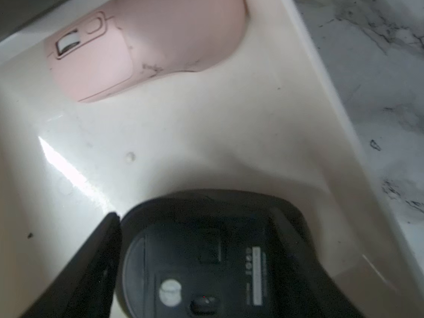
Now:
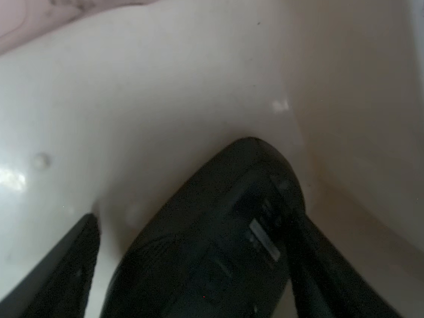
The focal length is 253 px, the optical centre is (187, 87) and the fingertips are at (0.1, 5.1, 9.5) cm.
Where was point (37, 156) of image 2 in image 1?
[128, 154]
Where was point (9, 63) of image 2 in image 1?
[125, 98]
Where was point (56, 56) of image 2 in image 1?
[147, 97]
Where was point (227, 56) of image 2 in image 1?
[252, 108]
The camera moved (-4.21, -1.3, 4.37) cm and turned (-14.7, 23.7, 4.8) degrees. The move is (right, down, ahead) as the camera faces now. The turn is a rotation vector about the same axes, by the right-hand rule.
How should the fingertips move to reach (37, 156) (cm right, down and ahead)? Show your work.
Match in image 1: (128, 154)
Lens distortion: small
With the camera's turn undone = (128, 154) rotated by (14.7, -23.7, -4.8) degrees = (7, 104)
Shift in y = 104 − 156 = -52 px
Pixels from centre = 104 − 87 = 17 px
Depth = (focal length × move down − pixels from centre × move ahead) / shift = (253 × (-1.3) − 17 × 4.37) / (-52) = (-328.9 − 74.29) / (-52) = -403.19 / (-52) = 7.8 cm
Right of the camera = (x − centre x) × depth / focal length = (37 − 187) × 7.8 / 253 = -4.6 cm
Down from the camera = (y − centre y) × depth / focal length = (156 − 87) × 7.8 / 253 = 2.1 cm
Offset = (right, down, depth) − fingertips = (-4.6, 2.1, 7.8) − (0.1, 5.1, 9.5) = (-4.7, -3.0, -1.7) cm
Between the fingers? no
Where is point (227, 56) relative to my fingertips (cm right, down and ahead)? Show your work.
Match in image 1: (252, 108)
Lens distortion: small
With the camera's turn undone = (252, 108) rotated by (14.7, -23.7, -4.8) degrees = (144, 41)
Shift in x = 144 − 227 = -83 px
Pixels from centre = 144 − 187 = -43 px
Depth = (focal length × move right − pixels from centre × move ahead) / shift = (253 × (-4.21) − (-43) × 4.37) / (-83) = (-1065.13 − (-187.91)) / (-83) = -877.22 / (-83) = 10.6 cm
Right of the camera = (x − centre x) × depth / focal length = (227 − 187) × 10.6 / 253 = 1.7 cm
Down from the camera = (y − centre y) × depth / focal length = (56 − 87) × 10.6 / 253 = -1.3 cm
Offset = (right, down, depth) − fingertips = (1.7, -1.3, 10.6) − (0.1, 5.1, 9.5) = (1.6, -6.4, 1.1) cm
Between the fingers? no
